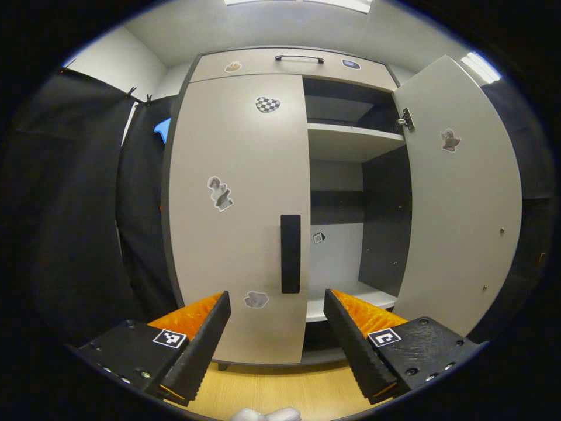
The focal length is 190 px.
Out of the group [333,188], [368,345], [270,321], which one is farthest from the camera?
[333,188]

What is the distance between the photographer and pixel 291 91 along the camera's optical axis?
1.001 ft

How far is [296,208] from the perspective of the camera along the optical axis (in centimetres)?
31.0

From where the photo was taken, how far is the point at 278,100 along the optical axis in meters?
0.304

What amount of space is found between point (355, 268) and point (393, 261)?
0.231 m

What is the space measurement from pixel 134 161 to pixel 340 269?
1.070 meters

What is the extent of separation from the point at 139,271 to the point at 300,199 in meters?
0.907

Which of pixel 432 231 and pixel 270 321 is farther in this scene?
pixel 270 321

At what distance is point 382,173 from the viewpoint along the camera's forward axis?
0.463m

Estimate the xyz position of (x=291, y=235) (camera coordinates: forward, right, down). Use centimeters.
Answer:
(28.3, 1.8, 4.4)

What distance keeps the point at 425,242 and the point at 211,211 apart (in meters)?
0.403

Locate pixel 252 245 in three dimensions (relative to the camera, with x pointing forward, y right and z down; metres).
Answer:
(0.308, -0.048, 0.068)

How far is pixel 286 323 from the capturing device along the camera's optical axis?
0.322m

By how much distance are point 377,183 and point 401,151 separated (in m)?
0.155

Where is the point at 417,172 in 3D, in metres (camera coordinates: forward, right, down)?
(0.296, 0.276, -0.089)

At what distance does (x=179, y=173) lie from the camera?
29.0 centimetres

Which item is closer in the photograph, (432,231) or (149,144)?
(432,231)

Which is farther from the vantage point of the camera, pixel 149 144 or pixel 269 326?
pixel 149 144

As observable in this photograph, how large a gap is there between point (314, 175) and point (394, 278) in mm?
430

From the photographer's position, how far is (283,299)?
12.52 inches

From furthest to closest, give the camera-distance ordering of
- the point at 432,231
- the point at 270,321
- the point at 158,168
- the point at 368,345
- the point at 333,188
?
the point at 158,168 → the point at 333,188 → the point at 270,321 → the point at 432,231 → the point at 368,345

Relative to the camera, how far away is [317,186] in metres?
0.595

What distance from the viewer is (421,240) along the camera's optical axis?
29.0 cm
